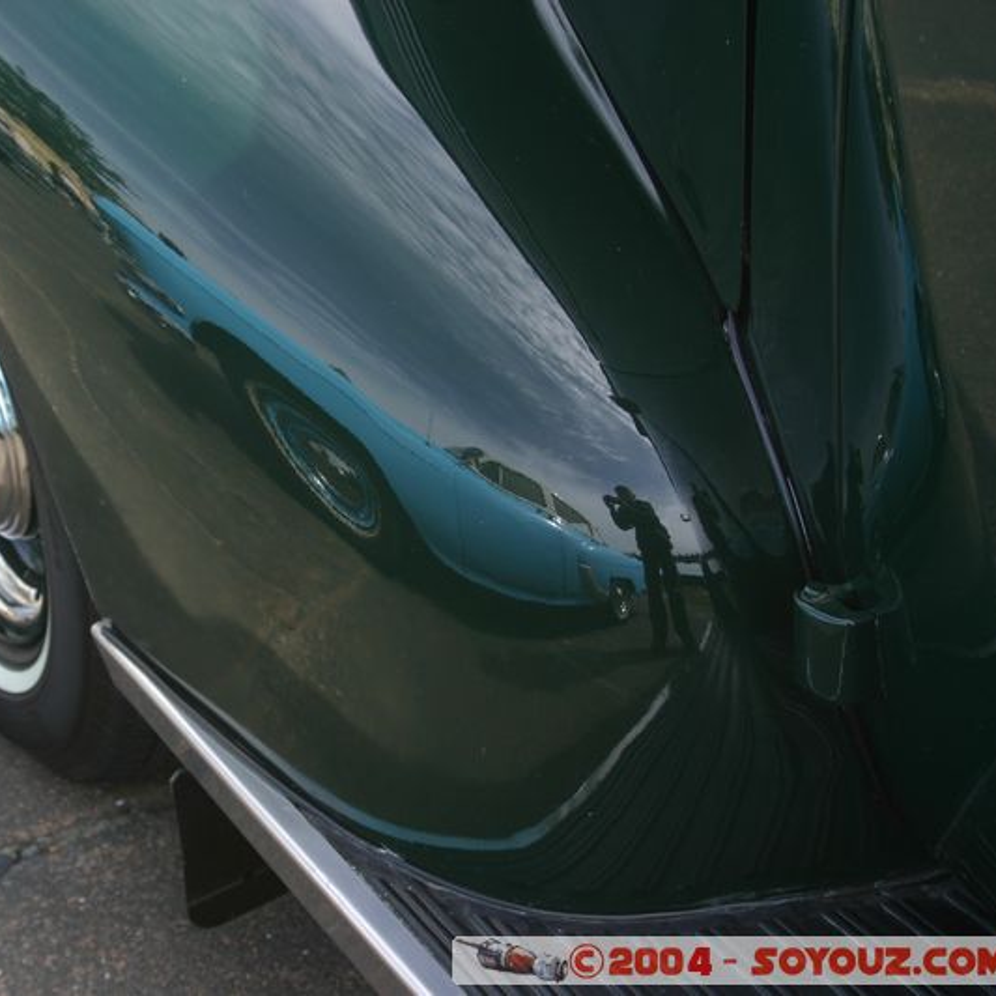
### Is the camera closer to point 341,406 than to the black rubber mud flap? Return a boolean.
True

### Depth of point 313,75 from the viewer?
Roughly 176 centimeters.

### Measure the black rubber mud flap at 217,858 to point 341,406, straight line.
Roughly 54 centimeters.

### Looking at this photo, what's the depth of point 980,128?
Roughly 162 centimeters.

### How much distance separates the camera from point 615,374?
Roughly 166 centimeters.

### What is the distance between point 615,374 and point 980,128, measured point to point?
Roughly 27 centimeters.

